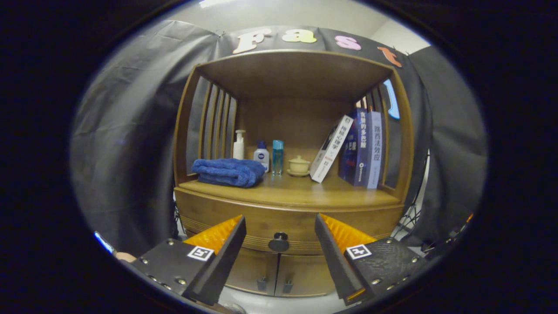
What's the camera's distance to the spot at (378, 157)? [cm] 34.1 cm.
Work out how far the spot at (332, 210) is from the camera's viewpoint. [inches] 9.6 in.
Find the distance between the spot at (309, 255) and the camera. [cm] 24.8 cm.
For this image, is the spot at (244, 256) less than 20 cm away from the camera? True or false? False.
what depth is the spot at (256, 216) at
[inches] 10.0 in.
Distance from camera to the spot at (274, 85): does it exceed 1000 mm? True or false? False.
